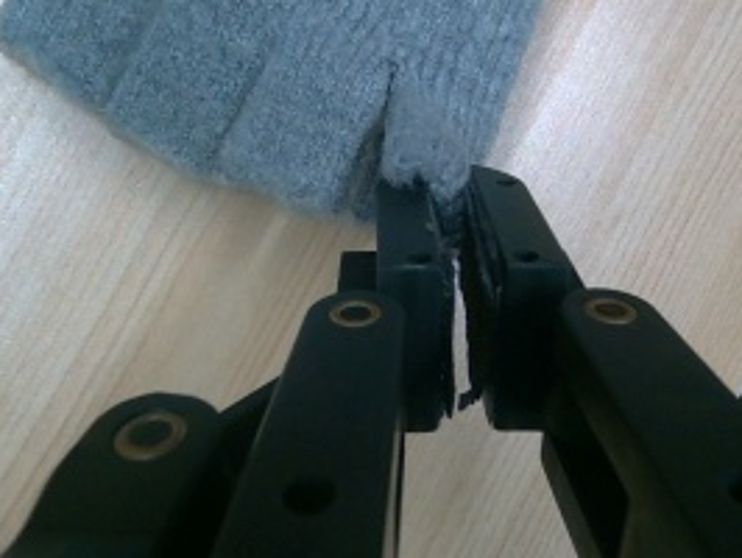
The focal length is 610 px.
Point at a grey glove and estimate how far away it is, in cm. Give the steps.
Pixel: (283, 32)
Edge pixels: (12, 54), (520, 54)
Size in pixels = 520 − 12 = 508 px
True size ≈ 10.0 cm
Distance = focal length × true size ÷ size in pixels = 610 × 10.0 ÷ 508 = 12.0 cm
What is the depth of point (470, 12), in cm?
12.9
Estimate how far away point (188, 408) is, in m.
0.061
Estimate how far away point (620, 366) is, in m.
0.065
